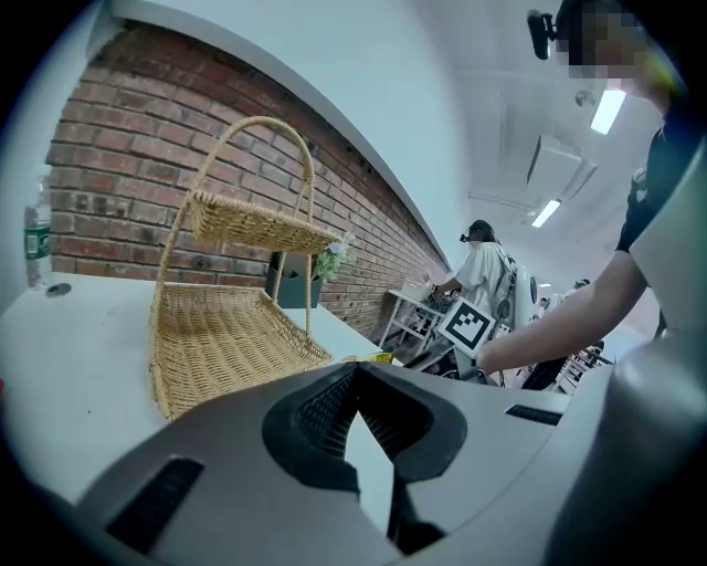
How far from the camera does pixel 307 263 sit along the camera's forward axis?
0.248 m

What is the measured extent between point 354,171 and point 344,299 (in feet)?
2.483

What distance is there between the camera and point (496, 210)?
8.591ft

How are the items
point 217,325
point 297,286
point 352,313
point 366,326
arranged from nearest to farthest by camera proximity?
point 217,325 → point 297,286 → point 352,313 → point 366,326

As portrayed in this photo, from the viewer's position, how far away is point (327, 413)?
68 millimetres

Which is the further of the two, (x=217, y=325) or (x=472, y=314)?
(x=217, y=325)

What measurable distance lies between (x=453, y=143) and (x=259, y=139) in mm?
1879

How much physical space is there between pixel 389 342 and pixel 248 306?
6.759 feet

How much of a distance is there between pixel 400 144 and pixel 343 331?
956 mm

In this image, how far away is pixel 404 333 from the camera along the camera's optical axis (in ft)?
7.385

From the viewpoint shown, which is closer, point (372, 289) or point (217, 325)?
point (217, 325)

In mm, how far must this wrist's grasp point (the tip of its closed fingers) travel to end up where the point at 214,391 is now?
181

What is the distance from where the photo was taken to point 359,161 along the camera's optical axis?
2.485ft

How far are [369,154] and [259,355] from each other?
0.866 m

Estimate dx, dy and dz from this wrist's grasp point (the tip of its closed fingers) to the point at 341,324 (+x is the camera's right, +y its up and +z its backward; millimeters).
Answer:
(-46, -73, -375)

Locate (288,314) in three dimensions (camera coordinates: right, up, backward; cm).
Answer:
(-17.7, -8.8, -42.8)

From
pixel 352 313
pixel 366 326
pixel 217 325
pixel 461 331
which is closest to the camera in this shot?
pixel 461 331

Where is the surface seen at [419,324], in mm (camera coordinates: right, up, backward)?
(562, -373, -1379)

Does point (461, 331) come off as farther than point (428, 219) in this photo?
No

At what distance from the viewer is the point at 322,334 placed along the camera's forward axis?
1.305 feet

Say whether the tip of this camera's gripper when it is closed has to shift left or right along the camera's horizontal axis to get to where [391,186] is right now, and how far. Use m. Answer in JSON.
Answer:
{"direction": "right", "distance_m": 0.219}

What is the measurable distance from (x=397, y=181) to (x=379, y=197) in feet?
0.529

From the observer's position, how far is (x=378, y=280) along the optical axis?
1.356 m

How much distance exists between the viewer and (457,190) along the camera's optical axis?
189.5 cm

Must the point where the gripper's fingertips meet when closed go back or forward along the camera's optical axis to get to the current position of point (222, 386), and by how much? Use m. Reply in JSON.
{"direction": "forward", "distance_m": 0.037}

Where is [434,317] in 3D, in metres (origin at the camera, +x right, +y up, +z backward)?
(0.648, -0.292, -1.263)

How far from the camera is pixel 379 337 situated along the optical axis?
6.311ft
